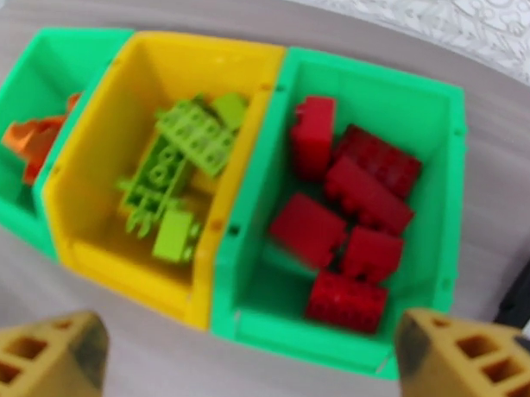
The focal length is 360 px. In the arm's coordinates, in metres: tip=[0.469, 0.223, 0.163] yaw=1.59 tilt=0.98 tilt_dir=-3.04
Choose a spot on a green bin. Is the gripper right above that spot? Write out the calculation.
Green bin: at (261, 292)
Going straight down, the gripper lands at: (285, 335)
Gap right in the image ≈ -0.017 m
Gap up in the image ≈ 0.030 m
Image right, in the arm's axes = (cos(yaw), sin(yaw)) = (cos(1.59), sin(1.59)) = (-0.019, 1.000)
Image up, in the arm's axes = (-sin(yaw), cos(yaw)) = (-1.000, -0.019)
Move = gap right × image right + gap up × image up = -0.017 × (-0.019, 1.000) + 0.030 × (-1.000, -0.019) = (-0.030, -0.018) m
New position = tip + move = (0.469, 0.223) + (-0.030, -0.018) = (0.439, 0.205) m
Distance to move = √((-0.030)² + (-0.018)²) = 0.035 m
Lined up (within 0.02 m)? 0.035 ≥ 0.02, so no
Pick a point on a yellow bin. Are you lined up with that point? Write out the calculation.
Yellow bin: at (158, 69)
Going straight down, the gripper lands at: (285, 335)
Gap right in the image ≈ -0.092 m
Gap up in the image ≈ 0.194 m
Image right, in the arm's axes = (cos(yaw), sin(yaw)) = (cos(1.59), sin(1.59)) = (-0.019, 1.000)
Image up, in the arm's axes = (-sin(yaw), cos(yaw)) = (-1.000, -0.019)
Move = gap right × image right + gap up × image up = -0.092 × (-0.019, 1.000) + 0.194 × (-1.000, -0.019) = (-0.192, -0.096) m
New position = tip + move = (0.469, 0.223) + (-0.192, -0.096) = (0.277, 0.127) m
Distance to move = √((-0.192)² + (-0.096)²) = 0.215 m
Lined up (within 0.02 m)? 0.215 ≥ 0.02, so no
